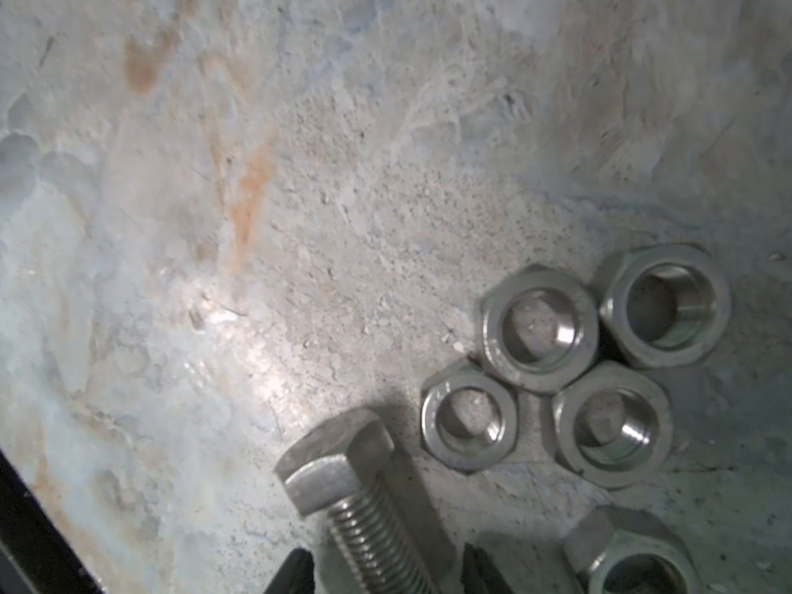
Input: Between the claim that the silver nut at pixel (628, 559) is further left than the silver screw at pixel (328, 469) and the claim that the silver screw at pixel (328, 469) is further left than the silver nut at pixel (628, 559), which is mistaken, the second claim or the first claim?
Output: The first claim.
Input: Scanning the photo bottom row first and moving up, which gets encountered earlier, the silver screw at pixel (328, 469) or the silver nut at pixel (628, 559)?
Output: The silver nut.
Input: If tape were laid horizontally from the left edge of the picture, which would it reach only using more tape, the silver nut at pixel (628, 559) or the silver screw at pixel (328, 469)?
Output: The silver nut.
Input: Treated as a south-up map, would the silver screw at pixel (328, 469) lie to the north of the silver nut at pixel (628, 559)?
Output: No.
